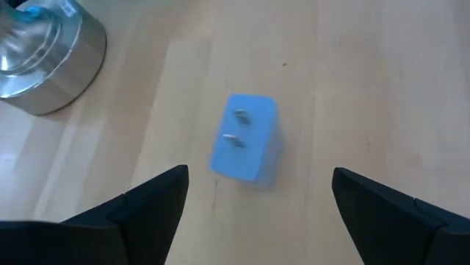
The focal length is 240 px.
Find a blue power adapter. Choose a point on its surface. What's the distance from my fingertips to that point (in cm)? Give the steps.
Where the fingertips would meet: at (259, 176), depth ≈ 11.0 cm
Blue power adapter: at (246, 138), depth ≈ 12.3 cm
Forward = object depth − fingertip depth = 12.3 − 11.0 = 1.3 cm
Right of the fingertips ≈ -0.5 cm
Down from the fingertips ≈ -1.7 cm
Total distance = √(forward² + right² + down²) = √(1.3² + (-0.5)² + (-1.7)²) = 2.2 cm
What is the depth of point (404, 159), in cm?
15.0
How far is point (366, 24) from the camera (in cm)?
18.6
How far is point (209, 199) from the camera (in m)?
0.174
